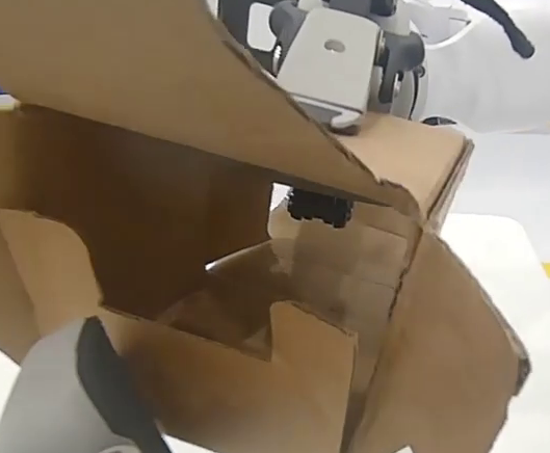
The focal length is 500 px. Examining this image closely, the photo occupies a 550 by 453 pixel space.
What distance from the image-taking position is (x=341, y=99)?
0.401 ft

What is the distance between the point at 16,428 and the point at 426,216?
0.255ft

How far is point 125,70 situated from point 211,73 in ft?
0.045

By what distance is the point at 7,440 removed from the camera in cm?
8.8

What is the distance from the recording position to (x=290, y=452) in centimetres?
11.3

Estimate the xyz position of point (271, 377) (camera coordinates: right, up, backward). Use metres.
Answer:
(-0.001, -0.032, -0.105)

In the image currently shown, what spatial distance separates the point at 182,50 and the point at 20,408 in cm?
6.9

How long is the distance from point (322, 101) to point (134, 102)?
2.11 inches

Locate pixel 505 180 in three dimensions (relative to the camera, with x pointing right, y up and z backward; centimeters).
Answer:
(105.9, 23.8, -223.9)

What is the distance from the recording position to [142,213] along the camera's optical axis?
0.451 feet

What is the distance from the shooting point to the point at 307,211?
0.187 m

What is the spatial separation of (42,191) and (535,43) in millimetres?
322

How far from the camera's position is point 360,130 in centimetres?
12.2

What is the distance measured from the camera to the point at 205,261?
0.549 ft

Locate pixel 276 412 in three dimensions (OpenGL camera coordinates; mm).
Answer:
(-1, -41, -110)

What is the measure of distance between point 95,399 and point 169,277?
6.1 cm

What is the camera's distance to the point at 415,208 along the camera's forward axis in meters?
0.080

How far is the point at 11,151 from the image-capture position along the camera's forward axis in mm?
106
